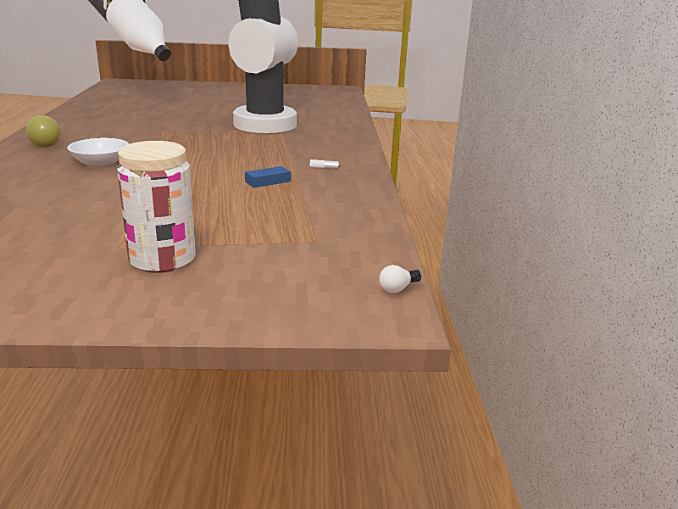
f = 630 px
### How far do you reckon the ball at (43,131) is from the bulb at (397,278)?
approx. 77.5 centimetres

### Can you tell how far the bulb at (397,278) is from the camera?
approx. 68.7 centimetres

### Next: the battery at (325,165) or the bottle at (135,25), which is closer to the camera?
the battery

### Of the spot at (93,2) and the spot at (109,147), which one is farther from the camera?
the spot at (93,2)

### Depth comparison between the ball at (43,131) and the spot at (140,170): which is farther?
the ball at (43,131)

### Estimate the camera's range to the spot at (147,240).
approx. 70.4 centimetres

